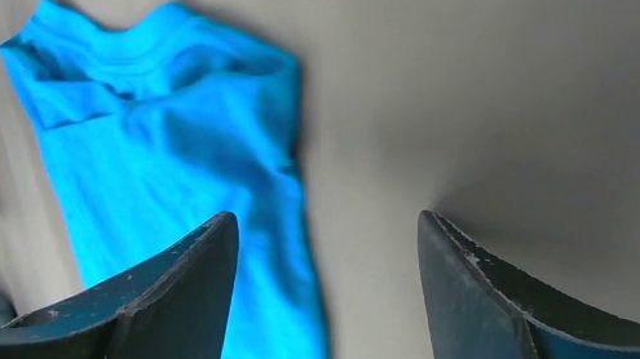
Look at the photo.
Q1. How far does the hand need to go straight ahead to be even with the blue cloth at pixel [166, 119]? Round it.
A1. 6 cm

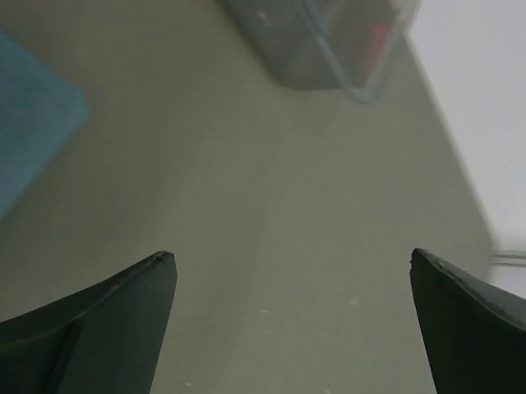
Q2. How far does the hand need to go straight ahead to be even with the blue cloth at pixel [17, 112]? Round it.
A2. 8 cm

